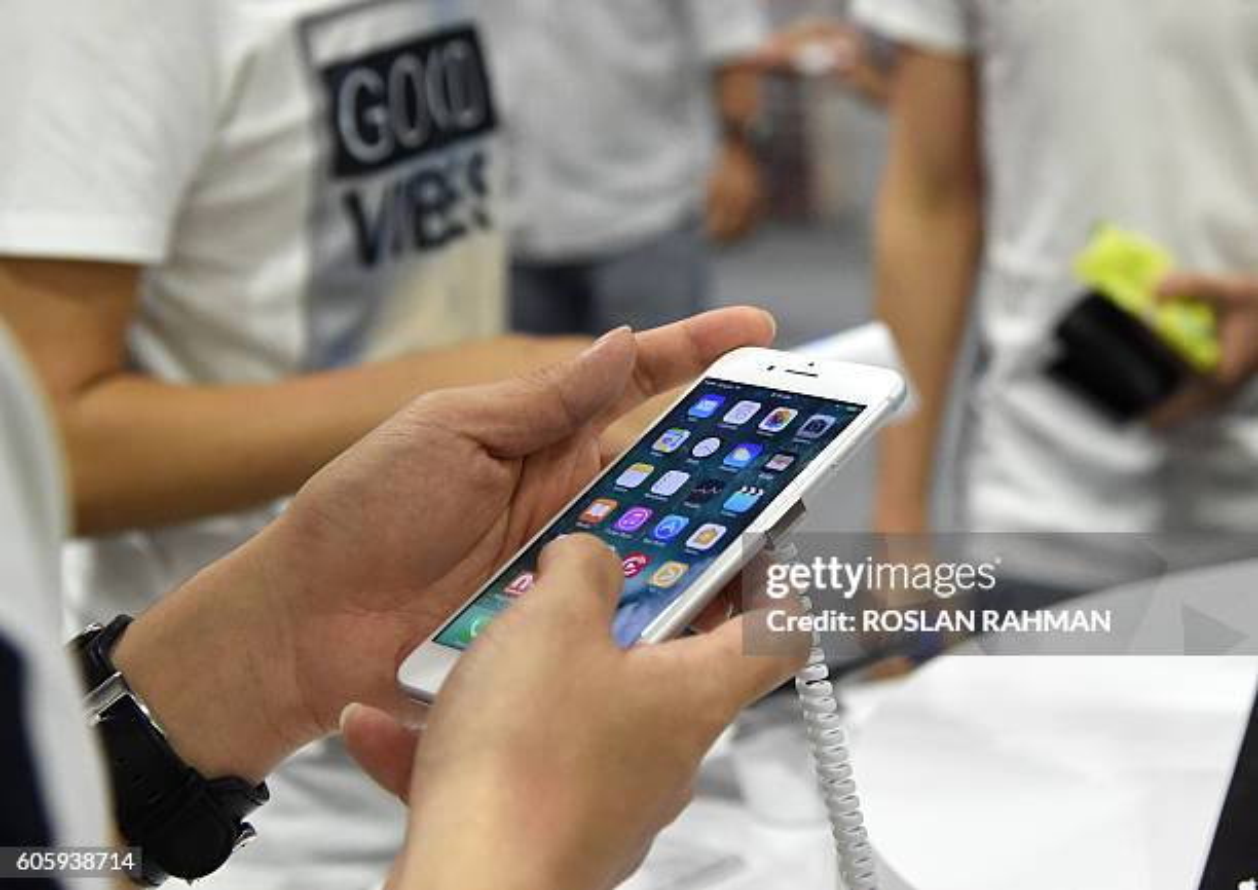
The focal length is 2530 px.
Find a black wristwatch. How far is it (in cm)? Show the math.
Pixel: (159, 775)
Edge pixels: (79, 636), (214, 870)
Apparent size = sqrt((214 - 79)**2 + (870 - 636)**2) = 270 px
Real size ~ 7.4 cm
Depth = focal length * real size / apparent size = 2530 * 7.4 / 270 = 69.3 cm
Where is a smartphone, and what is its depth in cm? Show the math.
Pixel: (695, 494)
Edge pixels: (408, 691), (893, 371)
Apparent size = sqrt((893 - 408)**2 + (691 - 371)**2) = 581 px
Real size ~ 14.9 cm
Depth = focal length * real size / apparent size = 2530 * 14.9 / 581 = 64.9 cm
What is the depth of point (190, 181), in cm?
88.4
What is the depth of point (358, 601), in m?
0.681
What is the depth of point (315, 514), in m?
0.671
